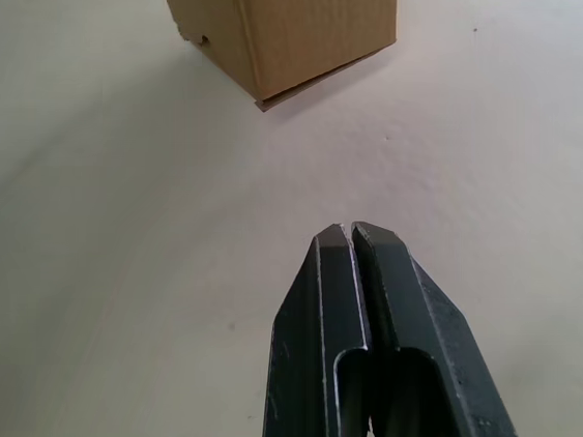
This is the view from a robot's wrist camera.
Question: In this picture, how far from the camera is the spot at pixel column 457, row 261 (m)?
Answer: 0.138 m.

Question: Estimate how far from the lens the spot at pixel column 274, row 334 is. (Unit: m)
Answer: Maybe 0.066 m.

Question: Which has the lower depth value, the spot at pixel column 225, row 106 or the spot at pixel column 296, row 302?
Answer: Going with the spot at pixel column 296, row 302.

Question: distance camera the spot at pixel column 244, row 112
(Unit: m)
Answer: Approximately 0.194 m.

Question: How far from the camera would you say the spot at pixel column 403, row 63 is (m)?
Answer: 0.195 m, roughly.

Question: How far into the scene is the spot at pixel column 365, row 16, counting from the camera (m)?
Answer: Looks like 0.186 m.

